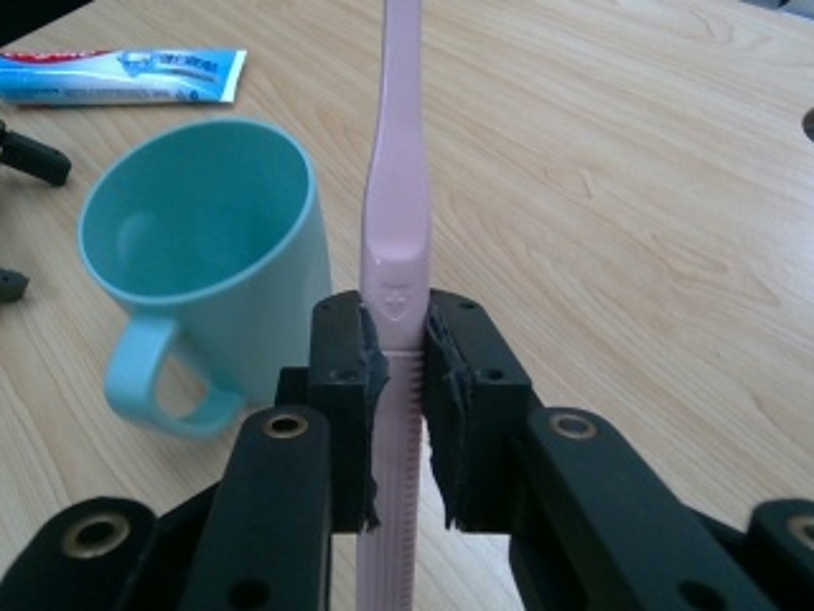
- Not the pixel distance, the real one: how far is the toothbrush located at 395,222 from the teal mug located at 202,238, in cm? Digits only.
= 16.2
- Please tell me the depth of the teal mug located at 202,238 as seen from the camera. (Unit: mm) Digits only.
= 239
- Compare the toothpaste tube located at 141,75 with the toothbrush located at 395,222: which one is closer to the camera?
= toothbrush
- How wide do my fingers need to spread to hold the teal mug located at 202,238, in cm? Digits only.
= 7.4
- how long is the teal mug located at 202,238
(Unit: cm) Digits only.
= 11.9
